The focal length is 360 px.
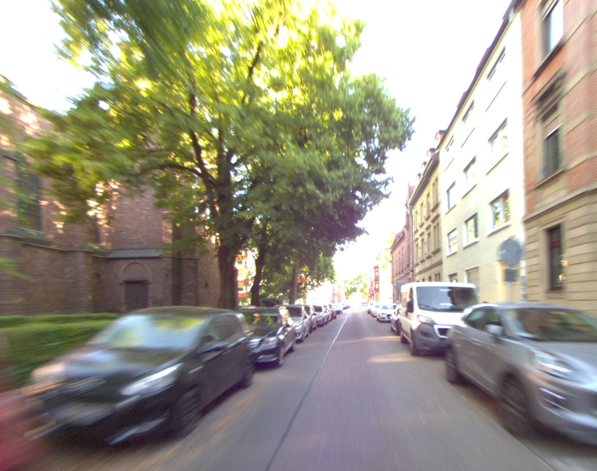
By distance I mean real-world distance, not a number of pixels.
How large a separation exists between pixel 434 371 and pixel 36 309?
23453 mm

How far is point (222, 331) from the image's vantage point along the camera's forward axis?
5810 mm

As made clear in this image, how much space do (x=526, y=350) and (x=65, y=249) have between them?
27521mm

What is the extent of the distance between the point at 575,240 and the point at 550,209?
1.50 meters

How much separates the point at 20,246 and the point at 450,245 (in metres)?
23.8

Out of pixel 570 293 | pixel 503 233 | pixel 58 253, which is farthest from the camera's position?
pixel 58 253

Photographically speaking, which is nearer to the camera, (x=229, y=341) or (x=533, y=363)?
(x=533, y=363)

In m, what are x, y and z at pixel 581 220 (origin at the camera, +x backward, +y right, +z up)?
(-8.64, 7.51, 0.44)

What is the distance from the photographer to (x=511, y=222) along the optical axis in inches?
507

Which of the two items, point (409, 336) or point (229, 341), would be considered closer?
point (229, 341)

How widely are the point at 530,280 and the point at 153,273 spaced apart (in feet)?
82.5

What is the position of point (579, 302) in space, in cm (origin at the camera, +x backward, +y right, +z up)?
(-837, 754, -171)

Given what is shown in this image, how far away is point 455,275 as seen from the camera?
20.8 meters

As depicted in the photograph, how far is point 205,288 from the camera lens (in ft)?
109

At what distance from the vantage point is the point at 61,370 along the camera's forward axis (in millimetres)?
4305

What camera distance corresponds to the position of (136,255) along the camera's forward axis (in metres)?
29.0

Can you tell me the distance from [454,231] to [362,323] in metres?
9.53

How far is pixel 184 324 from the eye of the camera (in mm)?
5334

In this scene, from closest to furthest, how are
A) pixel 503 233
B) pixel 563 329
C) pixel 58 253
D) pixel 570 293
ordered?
pixel 563 329, pixel 570 293, pixel 503 233, pixel 58 253

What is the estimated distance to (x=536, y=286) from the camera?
10667 millimetres

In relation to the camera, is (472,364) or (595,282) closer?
(472,364)

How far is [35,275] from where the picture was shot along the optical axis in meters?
22.9

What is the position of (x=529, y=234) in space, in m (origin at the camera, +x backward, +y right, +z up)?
(-11.43, 7.99, 0.07)
